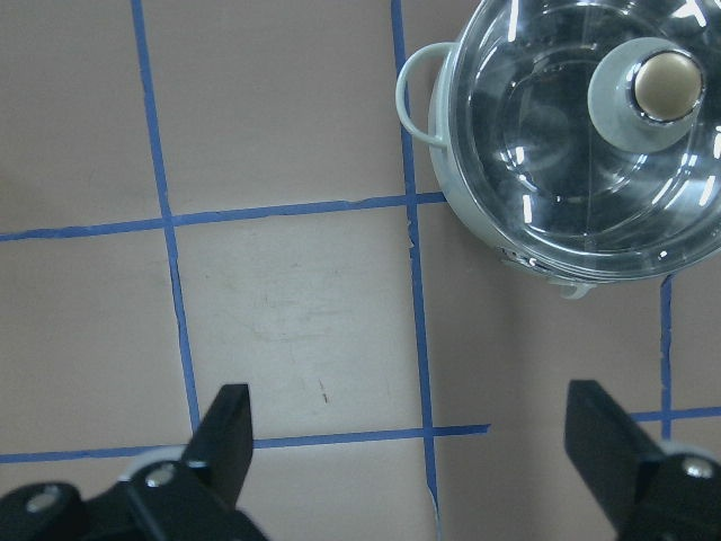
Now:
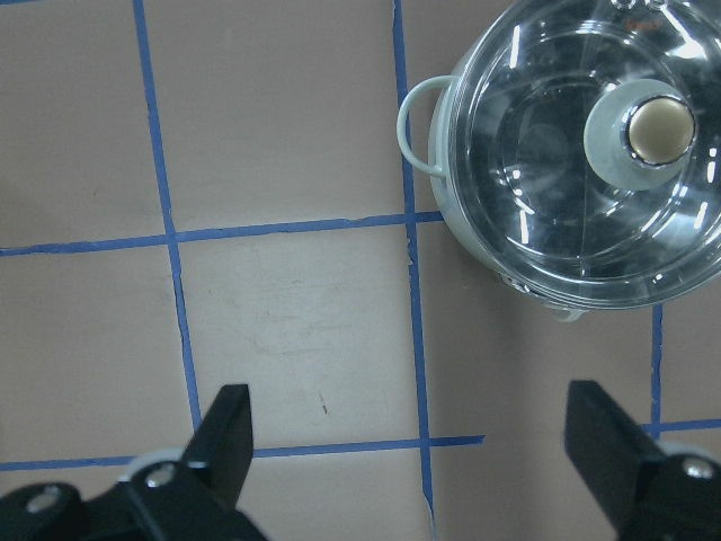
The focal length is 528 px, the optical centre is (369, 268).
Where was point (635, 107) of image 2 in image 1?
[639, 64]
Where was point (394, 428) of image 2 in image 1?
[397, 417]
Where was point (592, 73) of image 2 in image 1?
[593, 47]
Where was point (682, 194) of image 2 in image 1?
[691, 163]
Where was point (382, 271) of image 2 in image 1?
[383, 254]
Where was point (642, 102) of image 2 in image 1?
[646, 57]
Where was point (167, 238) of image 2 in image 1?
[163, 222]
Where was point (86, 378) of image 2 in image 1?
[80, 367]
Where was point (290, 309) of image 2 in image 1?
[288, 294]
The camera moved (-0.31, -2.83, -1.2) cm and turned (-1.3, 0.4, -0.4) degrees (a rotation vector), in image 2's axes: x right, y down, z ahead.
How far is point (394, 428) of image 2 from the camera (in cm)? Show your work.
In image 1: (397, 417)
Lens distortion: small
With the camera's turn undone = (397, 417) rotated by (1.3, -0.4, 0.4) degrees = (392, 404)
Disparity in y = 404 - 428 = -24 px
Pixels from centre = 404 - 268 = 136 px
Depth = (focal length * move down - pixels from centre * move ahead) / disparity = (528 * (-2.83) - 136 * (-1.2)) / (-24) = (-1494.24 - (-163.2)) / (-24) = -1331.04 / (-24) = 55.5 cm
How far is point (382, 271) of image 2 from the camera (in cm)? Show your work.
In image 1: (383, 254)
Lens distortion: small
With the camera's turn undone = (383, 254) rotated by (1.3, -0.4, 0.4) degrees = (379, 242)
Disparity in y = 242 - 271 = -29 px
Pixels from centre = 242 - 268 = -26 px
Depth = (focal length * move down - pixels from centre * move ahead) / disparity = (528 * (-2.83) - (-26) * (-1.2)) / (-29) = (-1494.24 - 31.2) / (-29) = -1525.44 / (-29) = 52.6 cm
